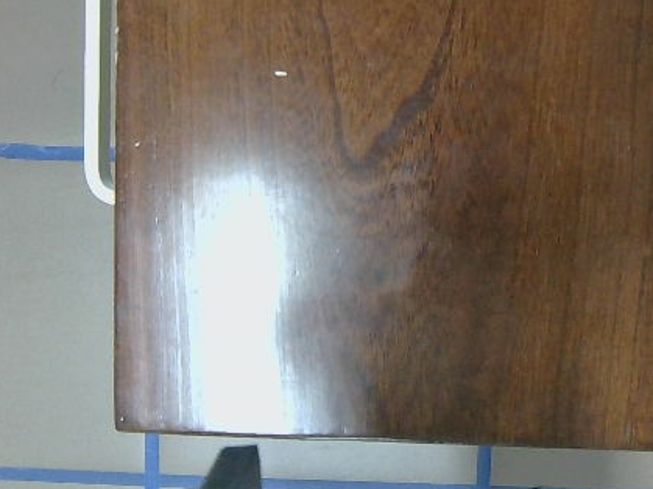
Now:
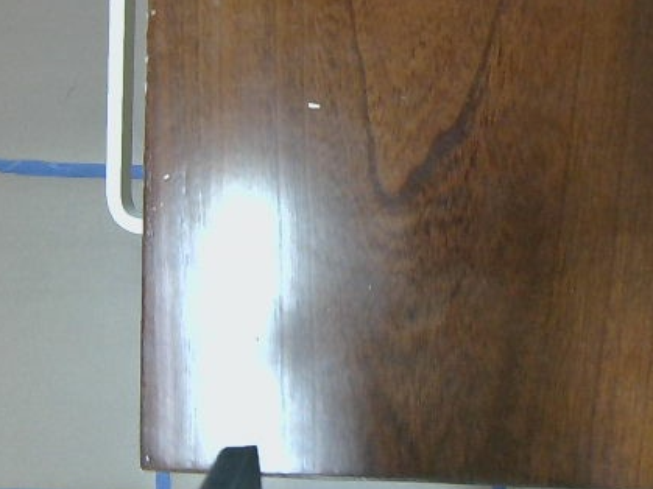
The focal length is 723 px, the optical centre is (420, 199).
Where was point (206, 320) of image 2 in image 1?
[178, 284]
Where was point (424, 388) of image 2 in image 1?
[393, 350]
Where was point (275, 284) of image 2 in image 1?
[245, 248]
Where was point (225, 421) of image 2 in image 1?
[199, 383]
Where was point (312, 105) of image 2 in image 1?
[279, 72]
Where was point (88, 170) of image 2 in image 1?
[75, 153]
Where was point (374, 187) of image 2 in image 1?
[341, 152]
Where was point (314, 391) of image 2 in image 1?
[284, 353]
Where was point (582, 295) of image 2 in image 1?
[546, 257]
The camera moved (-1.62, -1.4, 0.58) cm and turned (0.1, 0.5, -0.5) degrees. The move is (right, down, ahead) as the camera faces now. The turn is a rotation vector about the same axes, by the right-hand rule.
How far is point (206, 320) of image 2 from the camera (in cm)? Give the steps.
In image 1: (178, 284)
Lens distortion: small
Without the rotation = (178, 284) rotated by (-0.1, -0.5, 0.5) degrees = (170, 283)
Disparity in y = 283 - 320 = -37 px
Pixels from centre = 283 - 199 = 84 px
Depth = (focal length * move down - pixels from centre * move ahead) / disparity = (723 * (-1.4) - 84 * 0.58) / (-37) = (-1012.2 - 48.72) / (-37) = -1060.92 / (-37) = 28.7 cm
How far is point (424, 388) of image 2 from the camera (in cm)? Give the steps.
In image 1: (393, 350)
Lens distortion: small
Without the rotation = (393, 350) rotated by (-0.1, -0.5, 0.5) degrees = (385, 351)
Disparity in x = 385 - 424 = -39 px
Pixels from centre = 385 - 420 = -35 px
Depth = (focal length * move right - pixels from centre * move ahead) / disparity = (723 * (-1.62) - (-35) * 0.58) / (-39) = (-1171.26 - (-20.3)) / (-39) = -1150.96 / (-39) = 29.5 cm
